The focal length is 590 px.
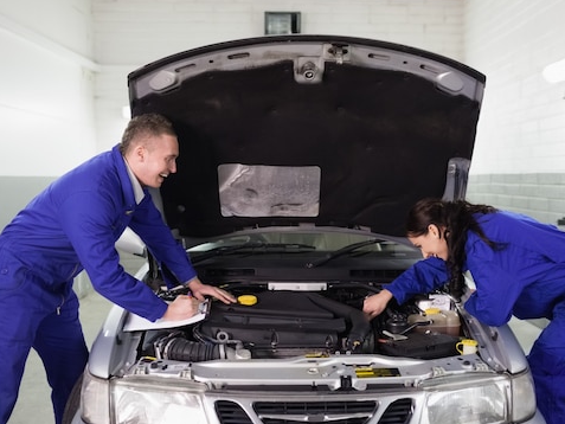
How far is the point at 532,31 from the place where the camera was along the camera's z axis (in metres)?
5.77

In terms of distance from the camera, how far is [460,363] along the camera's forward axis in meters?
2.04

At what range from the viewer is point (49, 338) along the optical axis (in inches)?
106

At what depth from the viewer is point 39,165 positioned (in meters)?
6.49

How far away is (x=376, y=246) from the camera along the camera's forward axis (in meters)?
3.07

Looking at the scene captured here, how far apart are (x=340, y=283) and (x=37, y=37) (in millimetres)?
4970

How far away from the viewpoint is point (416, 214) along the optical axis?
2279 mm

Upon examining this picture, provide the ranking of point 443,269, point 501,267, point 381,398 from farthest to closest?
1. point 443,269
2. point 501,267
3. point 381,398

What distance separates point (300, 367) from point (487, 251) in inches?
33.0

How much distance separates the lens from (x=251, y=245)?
3.01m

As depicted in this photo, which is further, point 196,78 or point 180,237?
point 180,237

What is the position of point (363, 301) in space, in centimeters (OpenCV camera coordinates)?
(37, 41, 267)

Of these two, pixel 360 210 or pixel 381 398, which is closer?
pixel 381 398

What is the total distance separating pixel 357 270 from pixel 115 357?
1184 mm

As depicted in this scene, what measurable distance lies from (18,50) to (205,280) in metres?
4.28

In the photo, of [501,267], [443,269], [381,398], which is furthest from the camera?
[443,269]

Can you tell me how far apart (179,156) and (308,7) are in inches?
230

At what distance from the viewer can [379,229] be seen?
3.00 m

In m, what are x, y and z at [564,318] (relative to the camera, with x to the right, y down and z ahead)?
(1.17, 0.44, 2.37)

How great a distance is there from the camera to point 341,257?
2882 millimetres

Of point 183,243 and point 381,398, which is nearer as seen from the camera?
point 381,398

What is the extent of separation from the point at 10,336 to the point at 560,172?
4.68m

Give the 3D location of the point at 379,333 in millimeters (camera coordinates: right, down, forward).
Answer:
(418, 522, 2497)
